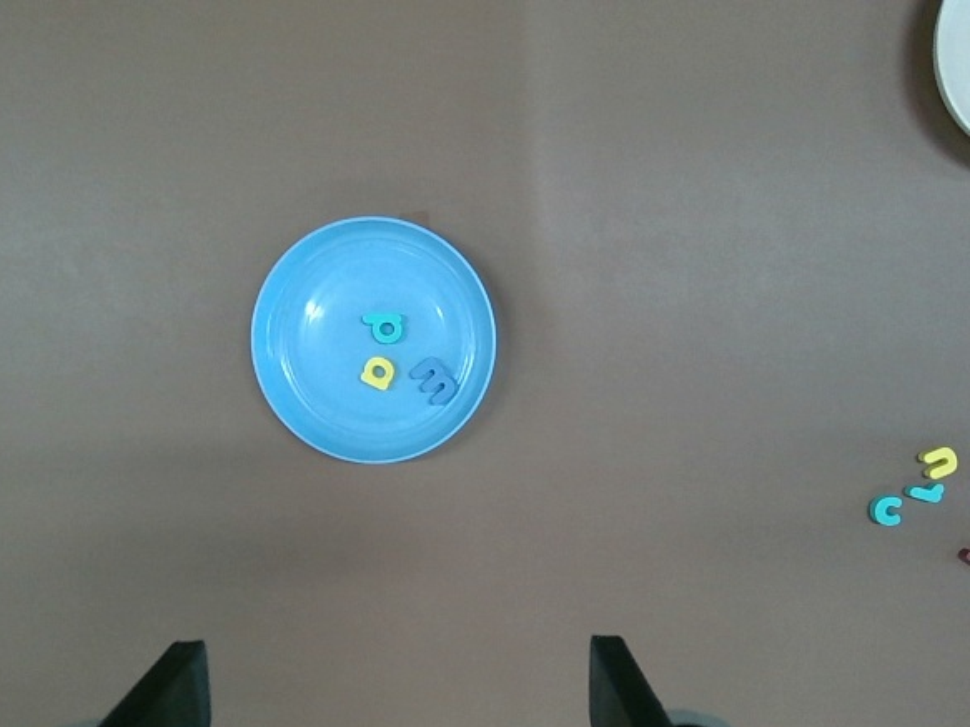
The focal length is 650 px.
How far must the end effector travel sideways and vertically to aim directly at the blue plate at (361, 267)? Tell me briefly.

5.6 cm to the left and 14.4 cm up.

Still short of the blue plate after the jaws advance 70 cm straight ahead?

No.

